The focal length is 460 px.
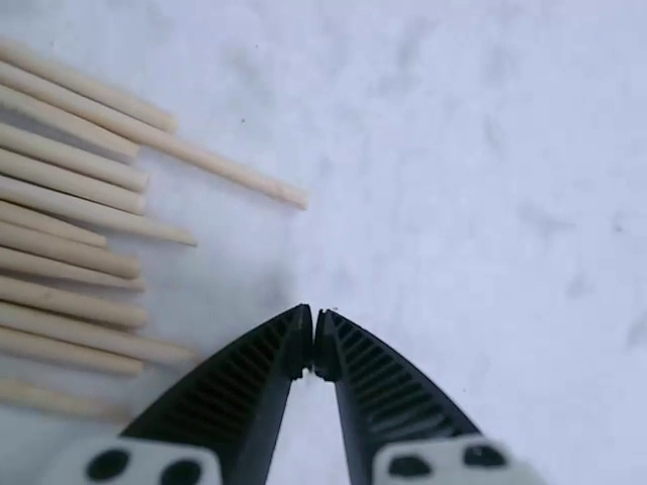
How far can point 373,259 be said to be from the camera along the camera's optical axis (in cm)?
15.3

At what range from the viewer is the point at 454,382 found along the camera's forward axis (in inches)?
6.32

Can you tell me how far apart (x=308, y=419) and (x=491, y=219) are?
3.72 inches

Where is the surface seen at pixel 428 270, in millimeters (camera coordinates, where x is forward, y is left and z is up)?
(159, -38, -12)

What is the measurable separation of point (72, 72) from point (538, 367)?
0.182 m

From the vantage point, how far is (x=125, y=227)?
128 millimetres

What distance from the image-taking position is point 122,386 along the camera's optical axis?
129 mm

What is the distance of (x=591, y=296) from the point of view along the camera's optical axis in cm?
18.0

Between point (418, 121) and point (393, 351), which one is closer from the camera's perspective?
point (393, 351)

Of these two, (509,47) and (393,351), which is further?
(509,47)

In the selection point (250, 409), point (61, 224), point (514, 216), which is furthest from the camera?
point (514, 216)

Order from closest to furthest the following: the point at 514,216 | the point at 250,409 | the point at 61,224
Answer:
1. the point at 250,409
2. the point at 61,224
3. the point at 514,216

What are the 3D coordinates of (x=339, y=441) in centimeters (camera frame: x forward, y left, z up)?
(14.7, -0.7, -6.6)

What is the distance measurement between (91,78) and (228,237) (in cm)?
5.8

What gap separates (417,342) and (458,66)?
0.099m

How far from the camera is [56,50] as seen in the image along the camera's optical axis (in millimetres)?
127

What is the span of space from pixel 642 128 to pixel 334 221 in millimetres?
143

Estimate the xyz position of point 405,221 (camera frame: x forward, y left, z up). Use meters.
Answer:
(0.157, -0.030, 0.005)

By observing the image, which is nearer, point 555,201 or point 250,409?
point 250,409

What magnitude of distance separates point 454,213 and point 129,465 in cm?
12.7

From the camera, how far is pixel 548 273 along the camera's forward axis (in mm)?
174

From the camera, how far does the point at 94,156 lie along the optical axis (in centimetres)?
12.7

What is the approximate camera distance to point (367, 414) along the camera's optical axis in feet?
0.287
